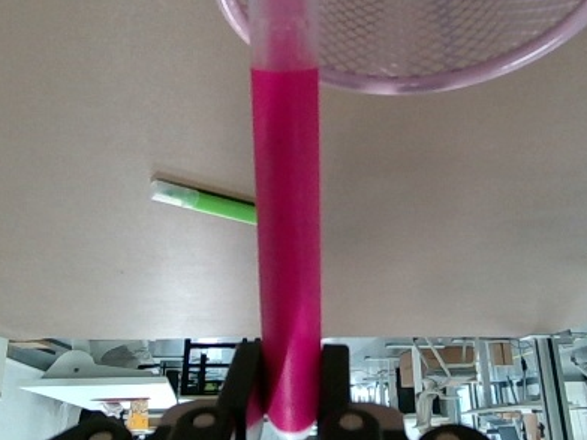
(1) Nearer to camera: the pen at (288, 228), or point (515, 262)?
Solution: The pen at (288, 228).
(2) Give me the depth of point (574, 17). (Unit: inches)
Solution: 5 inches or so.
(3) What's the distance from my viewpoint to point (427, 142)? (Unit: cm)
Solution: I'd say 37 centimeters.
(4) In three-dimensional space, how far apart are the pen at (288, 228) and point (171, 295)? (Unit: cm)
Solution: About 65 centimeters, straight-line.
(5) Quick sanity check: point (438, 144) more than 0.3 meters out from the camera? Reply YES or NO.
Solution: YES
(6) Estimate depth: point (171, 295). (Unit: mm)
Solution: About 752 millimeters from the camera.
